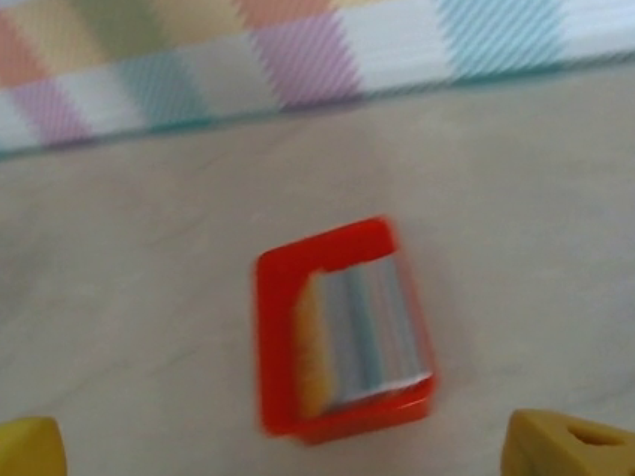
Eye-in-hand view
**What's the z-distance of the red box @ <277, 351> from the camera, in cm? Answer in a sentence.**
It's roughly 35.8 cm from the lens.

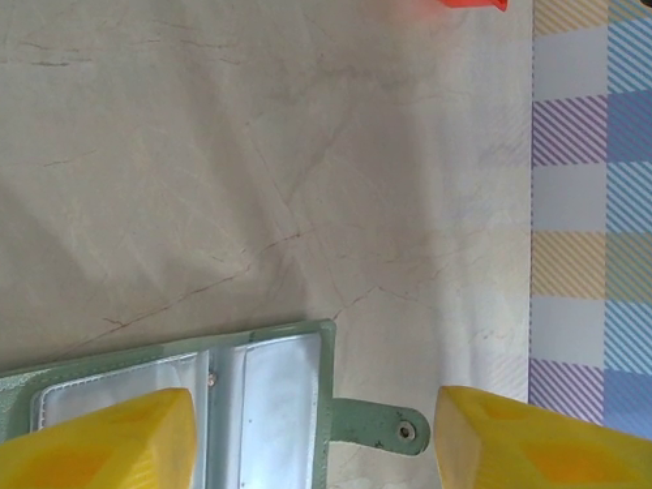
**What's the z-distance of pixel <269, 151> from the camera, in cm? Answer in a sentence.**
It's roughly 21.6 cm from the lens.

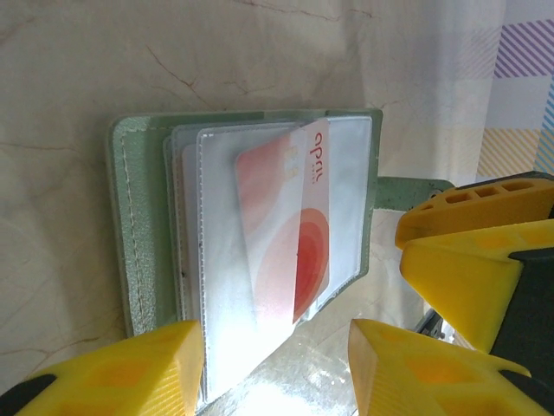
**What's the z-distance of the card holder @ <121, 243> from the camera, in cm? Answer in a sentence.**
It's roughly 8.8 cm from the lens.

